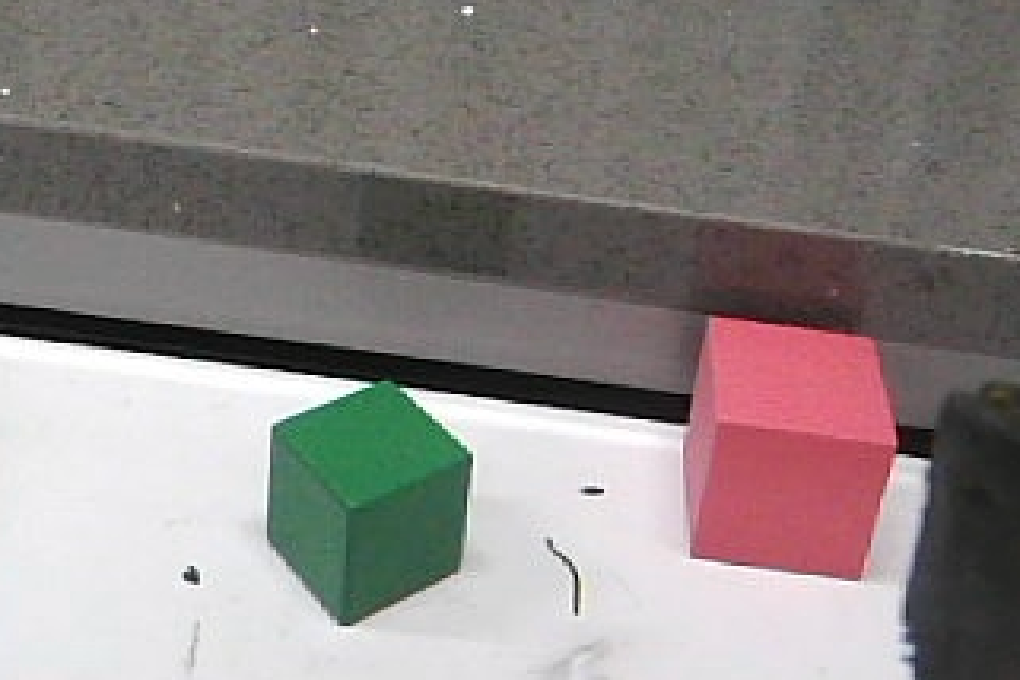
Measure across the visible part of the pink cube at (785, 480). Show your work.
Real size ≈ 8.2 cm
Endpoints: (774, 568), (805, 332)
Size in the image = √((805 − 774)² + (568 − 332)²) = 238 px
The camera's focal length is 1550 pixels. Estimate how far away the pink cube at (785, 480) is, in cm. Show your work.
Depth = focal length × real size ÷ size in the image = 1550 × 8.2 ÷ 238 = 53.4 cm
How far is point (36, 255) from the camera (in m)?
0.60
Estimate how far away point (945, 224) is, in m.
0.57
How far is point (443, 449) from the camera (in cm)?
50.3
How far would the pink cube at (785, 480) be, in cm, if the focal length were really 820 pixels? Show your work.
Depth = focal length × real size ÷ size in the image = 820 × 8.2 ÷ 238 = 28.3 cm
